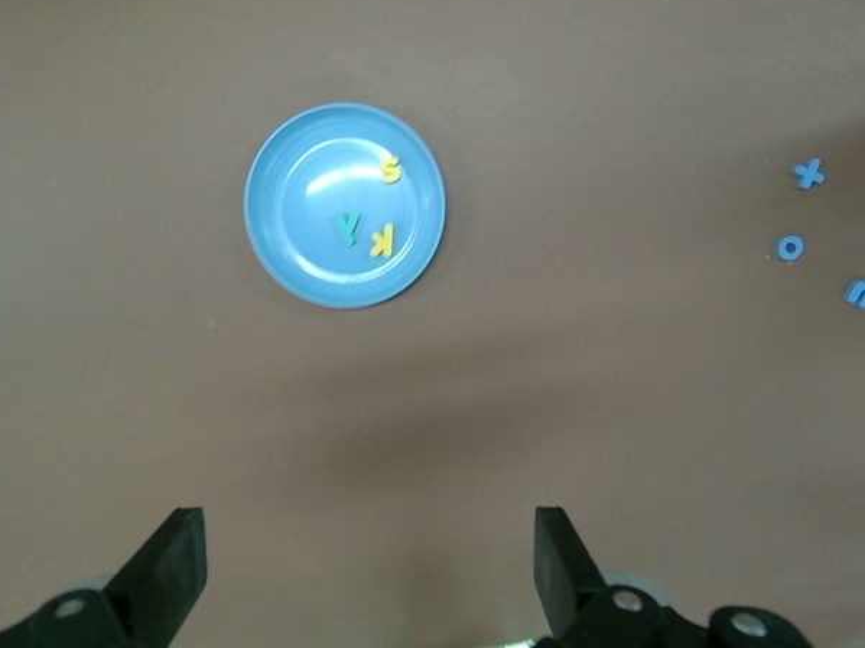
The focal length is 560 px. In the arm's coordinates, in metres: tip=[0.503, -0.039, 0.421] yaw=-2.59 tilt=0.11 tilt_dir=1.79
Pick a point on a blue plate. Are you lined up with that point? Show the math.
Blue plate: at (303, 231)
Going straight down, the gripper lands at: (411, 290)
Offset right in the image ≈ -0.108 m
Offset up in the image ≈ 0.064 m
Image right, in the arm's axes = (cos(yaw), sin(yaw)) = (cos(-2.59), sin(-2.59)) = (-0.852, -0.524)
Image up, in the arm's axes = (-sin(yaw), cos(yaw)) = (0.524, -0.852)
Move = offset right × image right + offset up × image up = -0.108 × (-0.852, -0.524) + 0.064 × (0.524, -0.852) = (0.126, 0.002) m
New position = tip + move = (0.503, -0.039) + (0.126, 0.002) = (0.629, -0.037) m
Length of the move = √(0.126² + 0.002²) = 0.126 m
Lined up (within 0.02 m)? 0.126 ≥ 0.02, so no
